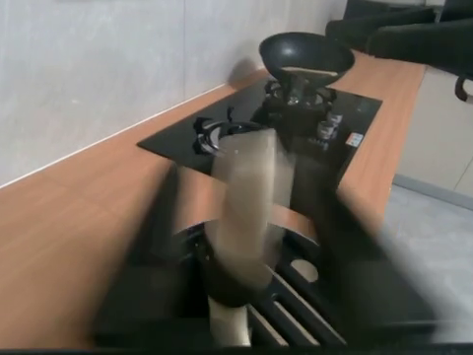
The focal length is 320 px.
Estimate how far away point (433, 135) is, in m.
1.635
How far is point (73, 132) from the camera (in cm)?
64.0
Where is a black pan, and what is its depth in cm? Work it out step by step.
Pixel: (292, 49)
Opposite edges: (261, 55), (353, 63)
Apparent size = sqrt((353 - 261)^2 + (63 - 55)^2) = 92 px
Physical size: about 26.4 cm
Distance = focal length * physical size / apparent size = 320 * 26.4 / 92 = 91.8 cm
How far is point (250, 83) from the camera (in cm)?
107.2
